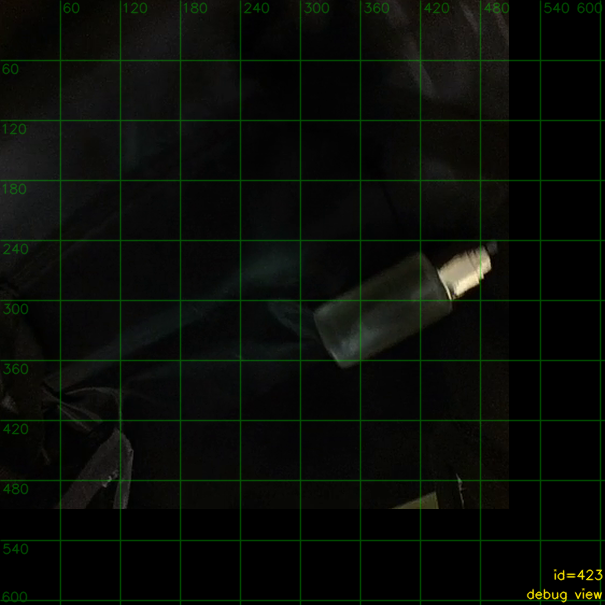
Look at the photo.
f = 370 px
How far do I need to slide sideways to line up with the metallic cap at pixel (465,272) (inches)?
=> Measured sideways from the fingers, the position of the metallic cap at pixel (465,272) is 3.8 in right.
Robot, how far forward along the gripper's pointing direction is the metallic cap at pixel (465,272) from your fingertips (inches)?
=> Along the tool axis, the metallic cap at pixel (465,272) sits beyond the tool tip by 3.6 in.
